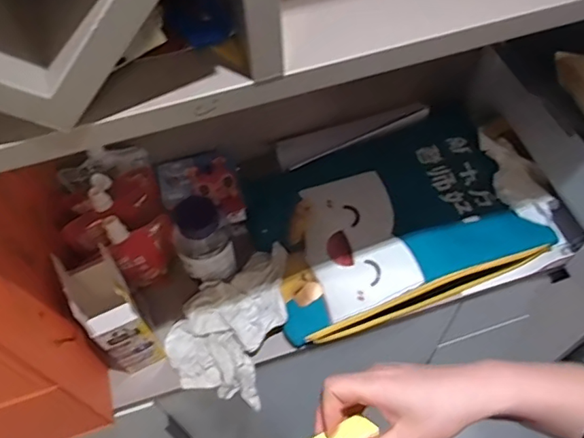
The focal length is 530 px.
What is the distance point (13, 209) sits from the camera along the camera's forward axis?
45.5 cm

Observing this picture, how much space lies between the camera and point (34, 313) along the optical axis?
432 mm

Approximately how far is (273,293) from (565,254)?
34.9cm

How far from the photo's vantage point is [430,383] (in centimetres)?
41.1

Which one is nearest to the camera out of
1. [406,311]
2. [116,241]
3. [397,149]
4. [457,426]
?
[457,426]

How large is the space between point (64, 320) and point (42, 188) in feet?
0.471

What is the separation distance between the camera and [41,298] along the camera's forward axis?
0.461 meters

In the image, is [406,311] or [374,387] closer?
[374,387]

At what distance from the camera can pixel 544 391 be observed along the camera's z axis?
16.08 inches

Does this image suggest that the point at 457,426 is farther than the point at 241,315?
No

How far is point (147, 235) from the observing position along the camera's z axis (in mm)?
582

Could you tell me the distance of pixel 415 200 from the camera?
65.1cm

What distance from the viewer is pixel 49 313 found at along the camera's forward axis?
461 mm

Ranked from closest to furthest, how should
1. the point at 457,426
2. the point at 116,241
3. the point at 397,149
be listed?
the point at 457,426
the point at 116,241
the point at 397,149

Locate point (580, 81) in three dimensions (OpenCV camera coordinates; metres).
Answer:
(0.300, -0.142, 0.558)

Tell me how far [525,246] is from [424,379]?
0.292 meters

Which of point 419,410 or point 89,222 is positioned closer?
point 419,410

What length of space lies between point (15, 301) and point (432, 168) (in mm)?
493

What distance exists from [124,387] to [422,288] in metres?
0.349

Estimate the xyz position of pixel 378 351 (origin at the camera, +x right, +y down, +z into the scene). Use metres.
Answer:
(0.157, 0.241, 0.968)

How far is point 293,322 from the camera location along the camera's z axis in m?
0.600

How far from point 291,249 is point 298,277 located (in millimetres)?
42

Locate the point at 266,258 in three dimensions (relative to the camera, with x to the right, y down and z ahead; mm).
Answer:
(-30, 47, 635)
